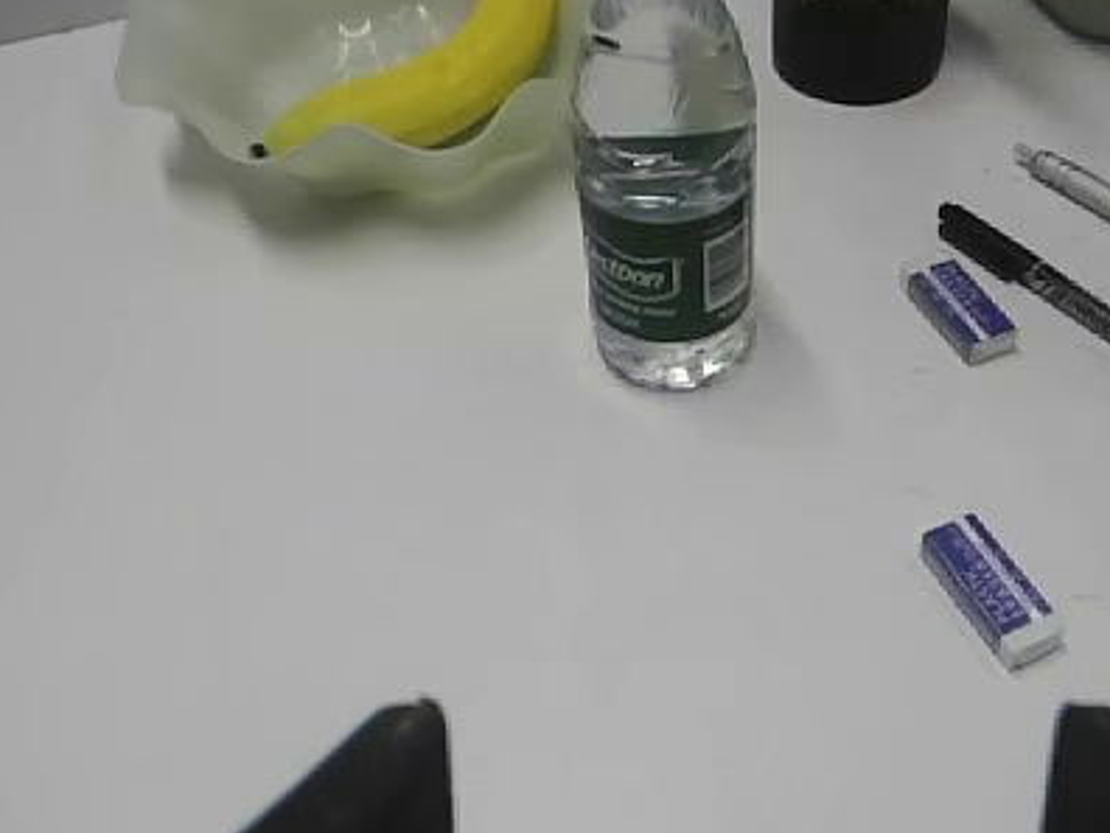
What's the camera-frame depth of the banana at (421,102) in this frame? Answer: 0.557 metres
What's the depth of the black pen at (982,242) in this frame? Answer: 0.529 metres
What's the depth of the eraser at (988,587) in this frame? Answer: 0.417 metres
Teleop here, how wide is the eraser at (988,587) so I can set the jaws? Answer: 0.022 metres
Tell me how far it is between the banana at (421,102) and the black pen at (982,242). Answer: 0.230 metres
